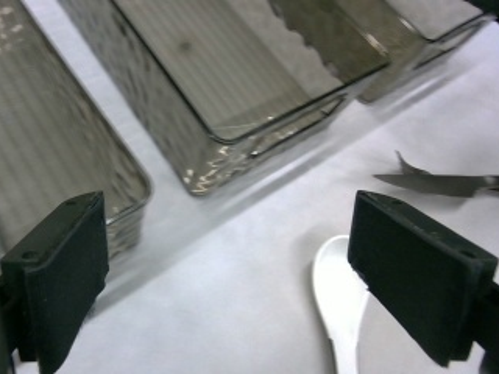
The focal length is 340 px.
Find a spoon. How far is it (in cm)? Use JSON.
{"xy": [339, 285], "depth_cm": 23.8}
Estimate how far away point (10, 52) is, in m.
0.263
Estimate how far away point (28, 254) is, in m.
0.068
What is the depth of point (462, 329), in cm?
6.6
